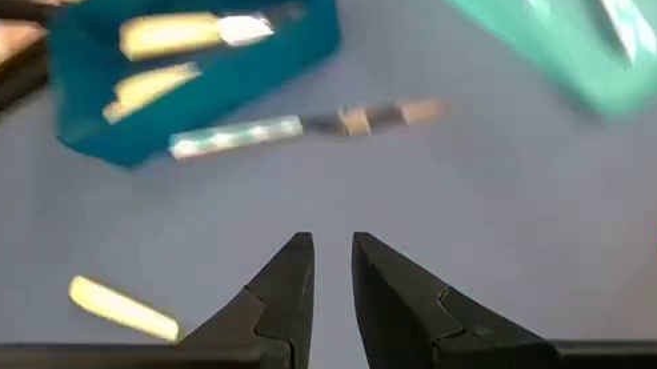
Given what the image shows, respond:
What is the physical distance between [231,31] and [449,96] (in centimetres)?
22.4

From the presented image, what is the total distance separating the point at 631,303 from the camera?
9.42 inches

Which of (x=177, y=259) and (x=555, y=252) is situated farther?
(x=177, y=259)

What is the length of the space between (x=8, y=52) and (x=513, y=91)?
575mm

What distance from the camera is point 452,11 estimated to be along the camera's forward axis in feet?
1.162

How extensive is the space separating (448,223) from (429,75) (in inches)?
4.71

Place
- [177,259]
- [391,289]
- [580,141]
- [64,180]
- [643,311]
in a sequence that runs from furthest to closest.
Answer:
[64,180]
[177,259]
[580,141]
[643,311]
[391,289]

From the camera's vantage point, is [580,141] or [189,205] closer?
[580,141]

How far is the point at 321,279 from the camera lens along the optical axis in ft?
0.964

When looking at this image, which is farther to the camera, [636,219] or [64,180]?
[64,180]

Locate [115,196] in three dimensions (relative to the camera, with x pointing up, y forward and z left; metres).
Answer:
(-0.011, 0.384, 0.195)

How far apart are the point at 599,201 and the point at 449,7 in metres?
0.190

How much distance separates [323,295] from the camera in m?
0.289

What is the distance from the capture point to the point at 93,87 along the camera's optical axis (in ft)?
1.375

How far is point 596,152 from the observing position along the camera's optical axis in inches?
10.88

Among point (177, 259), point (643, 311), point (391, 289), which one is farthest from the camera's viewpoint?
point (177, 259)

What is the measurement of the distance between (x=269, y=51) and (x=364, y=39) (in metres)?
0.086

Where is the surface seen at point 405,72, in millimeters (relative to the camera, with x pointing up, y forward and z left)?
(88, 344, -60)

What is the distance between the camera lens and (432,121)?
0.319m

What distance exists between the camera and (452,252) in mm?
277

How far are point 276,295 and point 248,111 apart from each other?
12.72 inches

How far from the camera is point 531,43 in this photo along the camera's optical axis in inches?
11.63

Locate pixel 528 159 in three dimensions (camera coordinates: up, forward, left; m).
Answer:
(0.016, 0.287, -0.128)
